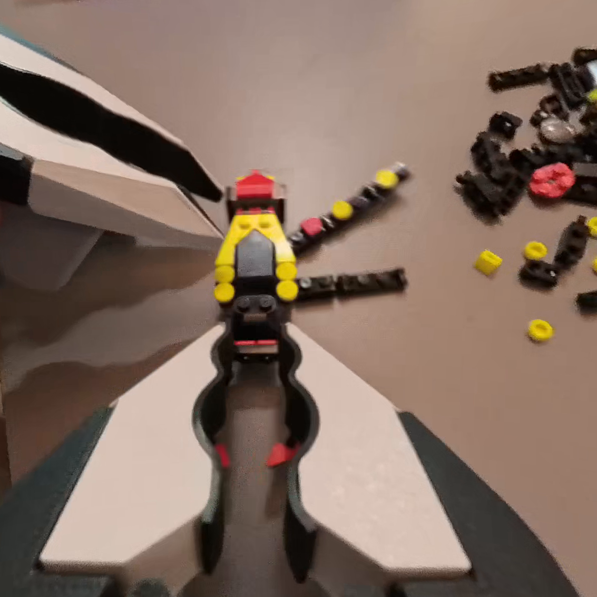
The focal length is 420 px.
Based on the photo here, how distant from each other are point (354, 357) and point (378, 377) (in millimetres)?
12

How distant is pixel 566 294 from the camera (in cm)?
18.8

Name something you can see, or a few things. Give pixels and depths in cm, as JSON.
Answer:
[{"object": "lego model", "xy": [253, 252], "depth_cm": 16.2}]

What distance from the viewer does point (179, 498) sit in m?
0.07

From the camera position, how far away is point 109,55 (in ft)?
0.86

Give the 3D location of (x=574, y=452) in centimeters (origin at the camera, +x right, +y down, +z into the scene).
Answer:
(9.7, 5.7, 15.4)

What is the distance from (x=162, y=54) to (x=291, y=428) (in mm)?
242

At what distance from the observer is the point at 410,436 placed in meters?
0.09

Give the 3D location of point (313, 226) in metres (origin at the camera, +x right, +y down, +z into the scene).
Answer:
(0.006, -0.028, 0.191)

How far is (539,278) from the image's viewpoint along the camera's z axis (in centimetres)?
18.6

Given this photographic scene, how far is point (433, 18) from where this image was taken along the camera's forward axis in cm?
28.0

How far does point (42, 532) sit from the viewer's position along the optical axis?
0.193 feet

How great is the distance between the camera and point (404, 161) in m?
0.22
